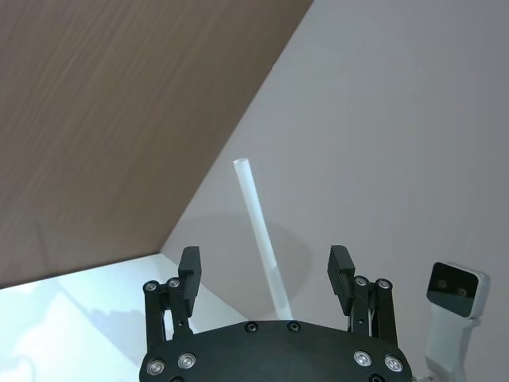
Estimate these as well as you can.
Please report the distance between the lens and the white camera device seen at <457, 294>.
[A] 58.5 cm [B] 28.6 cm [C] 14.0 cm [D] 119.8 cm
[B] 28.6 cm

